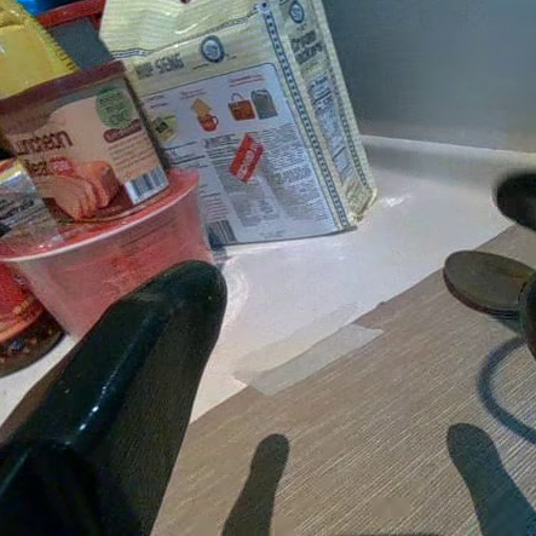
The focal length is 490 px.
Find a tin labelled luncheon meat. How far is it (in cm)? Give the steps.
Position in the image: (75, 131)
Opposite edges: (51, 81), (106, 219)
Size in the image = sqrt((106 - 51)^2 + (219 - 81)^2) = 149 px
Physical size ≈ 7.8 cm
Distance = focal length * physical size / size in the image = 490 * 7.8 / 149 = 25.7 cm
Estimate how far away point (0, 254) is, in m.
0.281
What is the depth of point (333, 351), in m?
0.257
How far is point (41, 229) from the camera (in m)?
0.307
